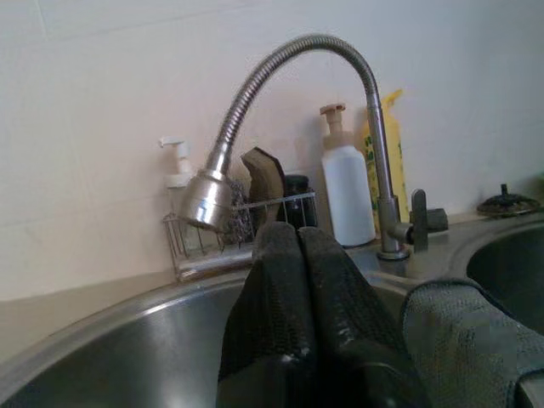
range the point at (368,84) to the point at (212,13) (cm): 24.1
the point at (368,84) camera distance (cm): 36.7
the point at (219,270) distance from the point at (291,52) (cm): 26.6
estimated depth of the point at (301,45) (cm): 30.8
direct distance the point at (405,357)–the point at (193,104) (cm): 46.2
